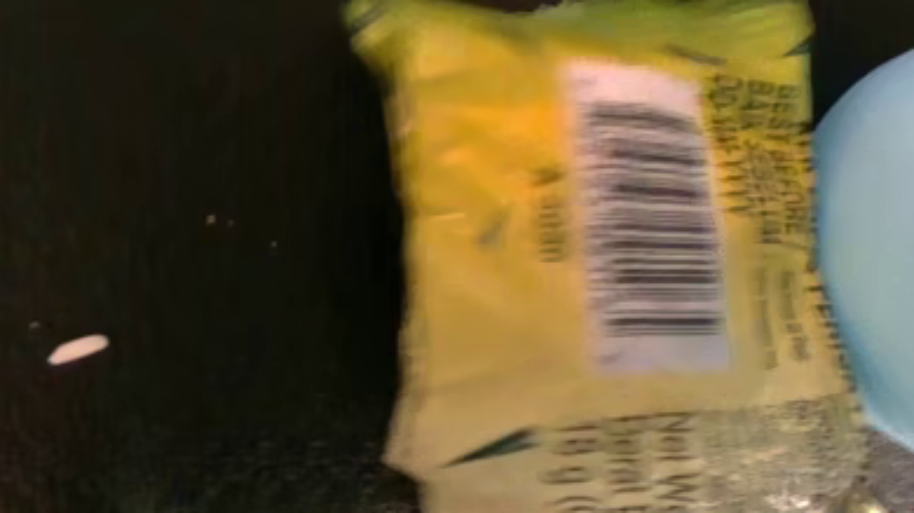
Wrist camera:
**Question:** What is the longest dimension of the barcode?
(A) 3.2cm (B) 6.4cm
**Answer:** A

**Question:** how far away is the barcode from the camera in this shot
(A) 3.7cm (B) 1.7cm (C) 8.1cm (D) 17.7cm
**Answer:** C

